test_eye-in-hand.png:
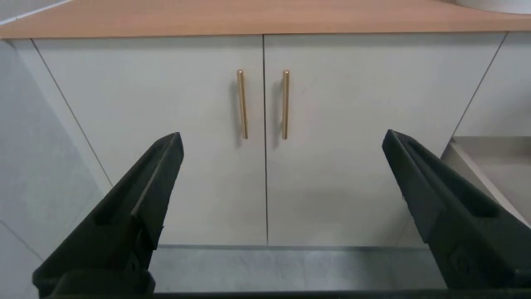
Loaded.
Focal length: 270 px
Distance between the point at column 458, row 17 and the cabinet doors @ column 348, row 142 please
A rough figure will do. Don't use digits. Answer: twenty-nine centimetres
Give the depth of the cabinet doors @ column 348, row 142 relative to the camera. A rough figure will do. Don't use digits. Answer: fifty-eight centimetres
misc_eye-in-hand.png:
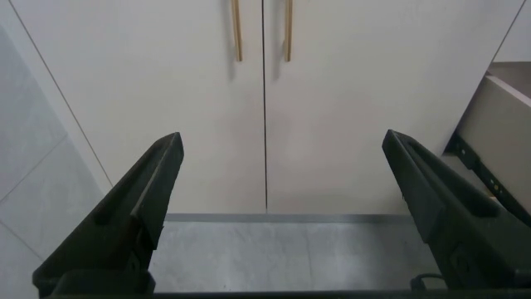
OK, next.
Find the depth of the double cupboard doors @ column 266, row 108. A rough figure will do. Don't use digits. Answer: fifty-three centimetres
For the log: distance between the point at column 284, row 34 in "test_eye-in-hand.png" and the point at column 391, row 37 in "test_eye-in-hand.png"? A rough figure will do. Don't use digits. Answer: eighteen centimetres
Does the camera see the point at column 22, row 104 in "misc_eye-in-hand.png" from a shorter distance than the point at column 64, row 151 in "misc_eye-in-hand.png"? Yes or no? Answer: yes
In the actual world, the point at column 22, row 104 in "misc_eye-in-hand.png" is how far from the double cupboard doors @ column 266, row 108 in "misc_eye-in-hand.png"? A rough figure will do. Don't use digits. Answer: forty-four centimetres
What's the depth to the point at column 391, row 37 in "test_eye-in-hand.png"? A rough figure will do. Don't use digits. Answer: forty-three centimetres
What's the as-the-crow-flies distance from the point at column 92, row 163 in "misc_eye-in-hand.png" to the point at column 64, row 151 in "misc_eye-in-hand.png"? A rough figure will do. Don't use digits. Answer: six centimetres
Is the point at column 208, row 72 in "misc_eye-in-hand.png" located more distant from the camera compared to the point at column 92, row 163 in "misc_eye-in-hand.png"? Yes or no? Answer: no
